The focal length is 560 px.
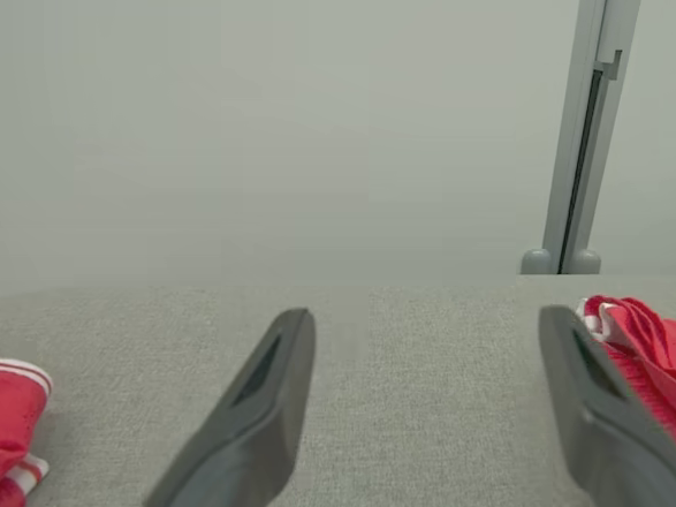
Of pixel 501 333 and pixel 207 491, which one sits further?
pixel 501 333

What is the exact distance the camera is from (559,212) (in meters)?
0.74

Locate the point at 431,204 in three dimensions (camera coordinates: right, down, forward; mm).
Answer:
(124, -66, 753)

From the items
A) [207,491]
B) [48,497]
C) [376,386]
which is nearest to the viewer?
[207,491]

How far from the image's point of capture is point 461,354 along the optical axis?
33.9 cm

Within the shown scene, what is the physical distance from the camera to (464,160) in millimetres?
722

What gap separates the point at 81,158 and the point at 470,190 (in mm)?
488

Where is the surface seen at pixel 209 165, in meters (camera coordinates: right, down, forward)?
(-0.158, -0.110, 0.757)

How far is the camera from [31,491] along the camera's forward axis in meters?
0.27

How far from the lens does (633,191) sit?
0.72 metres

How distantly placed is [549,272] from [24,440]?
685mm

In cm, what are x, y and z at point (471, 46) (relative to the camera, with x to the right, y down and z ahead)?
(15.6, -24.3, 66.0)

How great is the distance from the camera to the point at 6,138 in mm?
763

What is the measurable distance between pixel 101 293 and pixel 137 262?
37.5cm

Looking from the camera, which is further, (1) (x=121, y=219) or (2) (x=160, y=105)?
(1) (x=121, y=219)

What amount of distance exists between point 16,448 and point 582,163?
68.4 cm

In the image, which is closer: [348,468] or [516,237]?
[348,468]

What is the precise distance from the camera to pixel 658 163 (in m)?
0.69

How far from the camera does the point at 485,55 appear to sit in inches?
26.11

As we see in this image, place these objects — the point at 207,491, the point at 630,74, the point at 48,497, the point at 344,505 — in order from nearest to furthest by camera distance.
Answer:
1. the point at 207,491
2. the point at 344,505
3. the point at 48,497
4. the point at 630,74

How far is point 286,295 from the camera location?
0.43 m

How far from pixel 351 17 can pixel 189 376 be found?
0.48 meters

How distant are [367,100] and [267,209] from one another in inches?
7.67
